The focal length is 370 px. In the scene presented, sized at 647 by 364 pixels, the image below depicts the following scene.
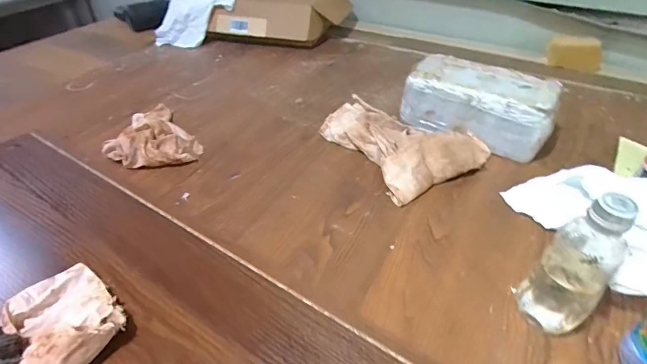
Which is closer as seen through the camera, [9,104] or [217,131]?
[217,131]

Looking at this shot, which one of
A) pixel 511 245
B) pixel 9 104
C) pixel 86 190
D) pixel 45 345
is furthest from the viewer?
pixel 9 104

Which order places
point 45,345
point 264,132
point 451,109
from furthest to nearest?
point 264,132
point 451,109
point 45,345

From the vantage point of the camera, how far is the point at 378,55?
3.283 feet

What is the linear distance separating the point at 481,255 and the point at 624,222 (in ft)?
0.63

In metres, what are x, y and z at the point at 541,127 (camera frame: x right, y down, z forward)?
(0.333, -0.084, 0.572)

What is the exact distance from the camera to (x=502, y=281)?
0.44 m

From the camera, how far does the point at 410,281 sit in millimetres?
439

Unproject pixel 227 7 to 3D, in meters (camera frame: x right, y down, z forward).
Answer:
(-0.287, -0.520, 1.118)

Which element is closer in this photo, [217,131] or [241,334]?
[241,334]

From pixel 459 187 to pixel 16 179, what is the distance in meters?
0.67

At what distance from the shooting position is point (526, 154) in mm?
600

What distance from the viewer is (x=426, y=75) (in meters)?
0.65

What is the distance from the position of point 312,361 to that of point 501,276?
0.810ft

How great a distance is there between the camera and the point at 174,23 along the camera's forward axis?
1084 millimetres

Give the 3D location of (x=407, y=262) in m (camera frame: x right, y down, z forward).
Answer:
(0.104, 0.099, 0.460)

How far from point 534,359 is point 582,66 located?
810mm

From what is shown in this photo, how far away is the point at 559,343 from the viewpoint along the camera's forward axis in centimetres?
38.2

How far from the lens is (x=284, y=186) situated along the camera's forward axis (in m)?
0.58

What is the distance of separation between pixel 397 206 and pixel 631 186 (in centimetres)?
29.5

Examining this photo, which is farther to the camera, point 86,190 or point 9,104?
point 9,104

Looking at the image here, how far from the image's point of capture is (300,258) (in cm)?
47.2

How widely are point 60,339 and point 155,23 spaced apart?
1.13 meters
